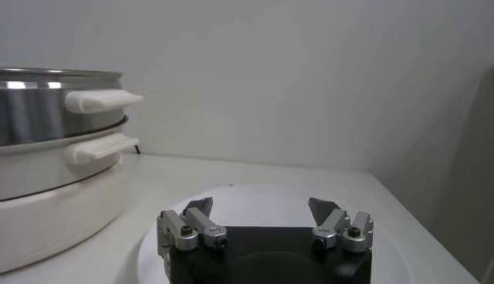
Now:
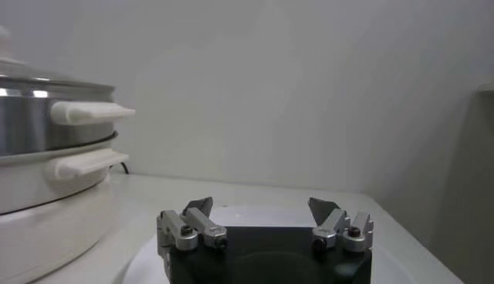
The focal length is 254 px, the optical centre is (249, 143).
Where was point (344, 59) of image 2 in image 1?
[351, 36]
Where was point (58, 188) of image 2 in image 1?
[77, 171]
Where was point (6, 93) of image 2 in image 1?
[24, 86]
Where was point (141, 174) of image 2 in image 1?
[152, 153]
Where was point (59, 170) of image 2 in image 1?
[77, 156]
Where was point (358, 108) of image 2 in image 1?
[364, 87]
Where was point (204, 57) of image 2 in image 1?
[208, 38]
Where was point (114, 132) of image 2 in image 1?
[125, 116]
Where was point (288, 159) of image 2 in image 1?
[293, 139]
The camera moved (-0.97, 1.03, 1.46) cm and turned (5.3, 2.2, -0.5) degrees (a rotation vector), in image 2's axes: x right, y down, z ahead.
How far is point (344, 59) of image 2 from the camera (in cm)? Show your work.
In image 1: (351, 36)
Lens distortion: small
With the camera's turn undone = (351, 36) rotated by (-5.3, -2.2, 0.5) degrees = (337, 65)
Parallax in x = 337 − 344 = -7 px, too small to triangulate
Depth by eye ≈ 57.9 cm
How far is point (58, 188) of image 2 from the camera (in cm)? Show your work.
In image 1: (77, 171)
Lens distortion: small
With the camera's turn undone = (77, 171) rotated by (-5.3, -2.2, 0.5) degrees = (59, 195)
Parallax in y = 195 − 188 = 7 px, too small to triangulate
Depth by eye ≈ 27.9 cm
